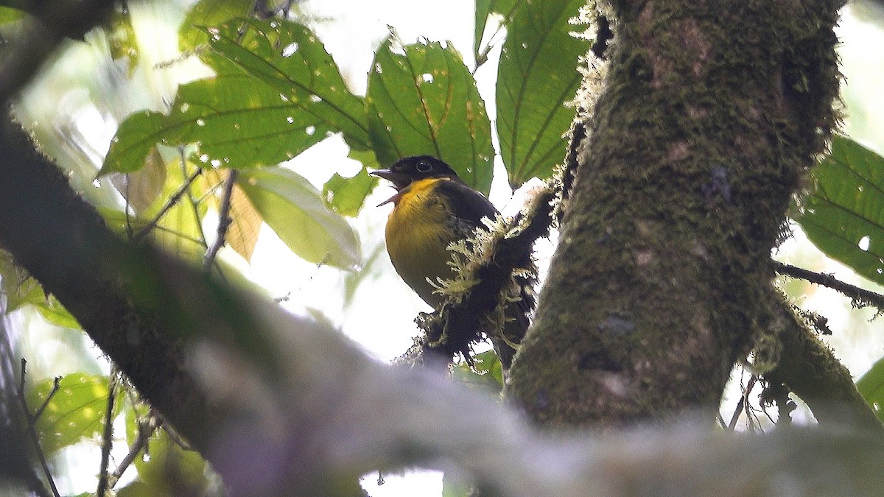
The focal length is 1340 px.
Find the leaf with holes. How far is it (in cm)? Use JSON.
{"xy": [222, 123], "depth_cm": 91.4}
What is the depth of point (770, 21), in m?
0.668
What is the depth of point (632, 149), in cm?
65.0
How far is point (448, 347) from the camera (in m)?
0.820
